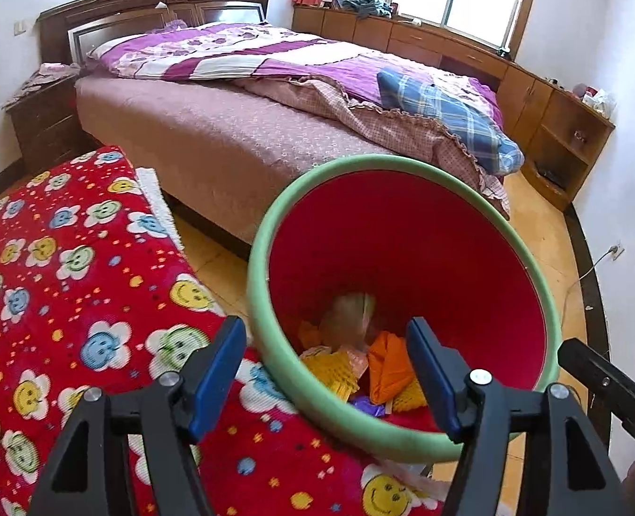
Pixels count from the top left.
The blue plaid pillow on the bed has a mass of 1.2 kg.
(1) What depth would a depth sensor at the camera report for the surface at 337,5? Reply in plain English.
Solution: From where the picture was taken, the surface at 337,5 is about 221.0 centimeters away.
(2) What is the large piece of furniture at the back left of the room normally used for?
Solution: Sleeping
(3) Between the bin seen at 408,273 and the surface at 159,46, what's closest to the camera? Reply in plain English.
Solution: The nearer to the camera, of the bin seen at 408,273 and the surface at 159,46, is the bin seen at 408,273.
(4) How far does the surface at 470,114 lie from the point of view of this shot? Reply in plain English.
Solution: From where the picture was taken, the surface at 470,114 is about 47.4 centimeters away.
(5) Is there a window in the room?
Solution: Yes, there is.
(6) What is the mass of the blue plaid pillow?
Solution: The blue plaid pillow has a mass of 1.2 kg.
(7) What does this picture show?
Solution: A bedroom with an unmade bed, wooden cabinets under a window, a red fabric with smiling flowers, and a round green-rimmed container holding colorful items, with black gripper jaws in the foreground.
